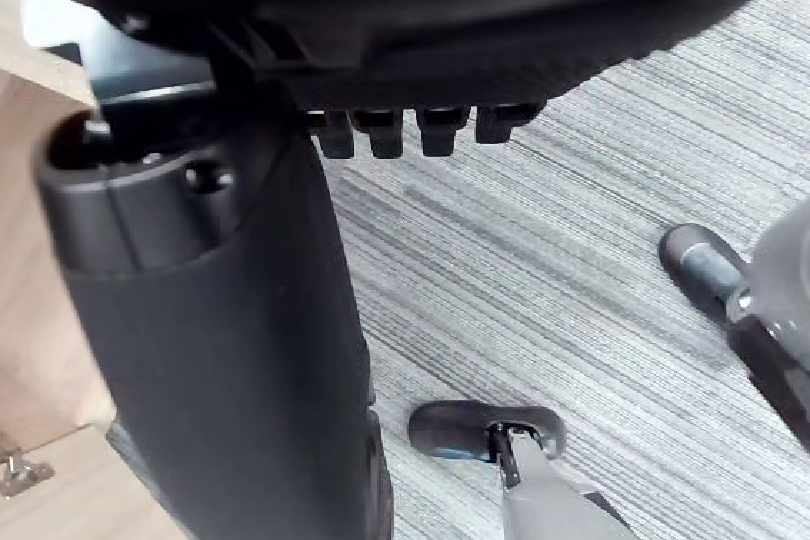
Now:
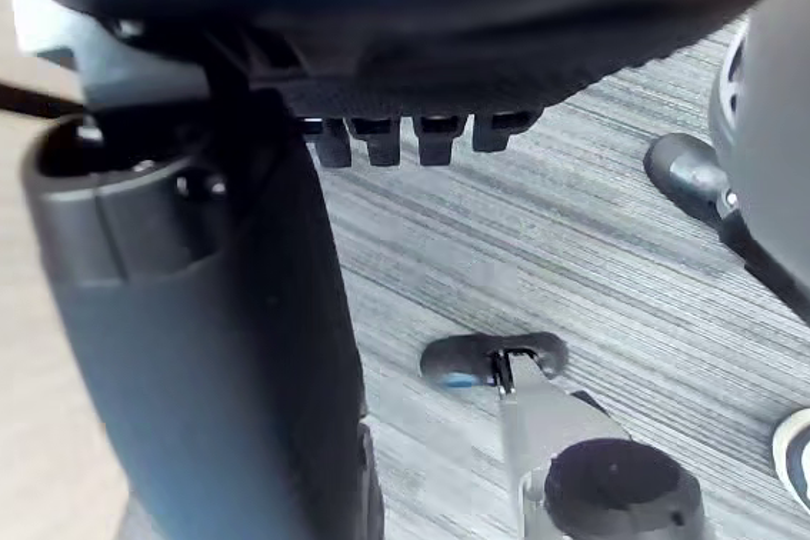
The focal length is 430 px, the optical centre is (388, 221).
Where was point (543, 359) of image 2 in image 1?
[543, 438]
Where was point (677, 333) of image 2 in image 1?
[677, 423]
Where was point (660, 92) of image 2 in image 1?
[677, 180]
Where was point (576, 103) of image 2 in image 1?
[594, 179]
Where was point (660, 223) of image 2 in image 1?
[669, 309]
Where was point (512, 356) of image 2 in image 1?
[512, 433]
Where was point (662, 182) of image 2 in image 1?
[673, 269]
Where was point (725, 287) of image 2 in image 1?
[727, 382]
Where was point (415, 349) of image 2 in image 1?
[403, 410]
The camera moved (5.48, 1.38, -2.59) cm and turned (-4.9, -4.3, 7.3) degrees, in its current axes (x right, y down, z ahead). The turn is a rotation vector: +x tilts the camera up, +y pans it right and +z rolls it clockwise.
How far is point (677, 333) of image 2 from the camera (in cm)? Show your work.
In image 1: (677, 423)
Lens distortion: small
With the camera's turn undone = (677, 423) rotated by (4.9, 4.3, -7.3) degrees = (738, 349)
Disparity in x = 738 − 677 = 61 px
Pixels from centre = 738 − 388 = 350 px
Depth = (focal length × move right − pixels from centre × move ahead) / disparity = (430 × 5.48 − 350 × (-2.59)) / 61 = (2356.4 − (-906.5)) / 61 = 3262.9 / 61 = 53.5 cm
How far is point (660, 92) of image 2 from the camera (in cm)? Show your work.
In image 1: (677, 180)
Lens distortion: small
With the camera's turn undone = (677, 180) rotated by (4.9, 4.3, -7.3) degrees = (721, 98)
Disparity in x = 721 − 660 = 61 px
Pixels from centre = 721 − 388 = 333 px
Depth = (focal length × move right − pixels from centre × move ahead) / disparity = (430 × 5.48 − 333 × (-2.59)) / 61 = (2356.4 − (-862.47)) / 61 = 3218.87 / 61 = 52.8 cm
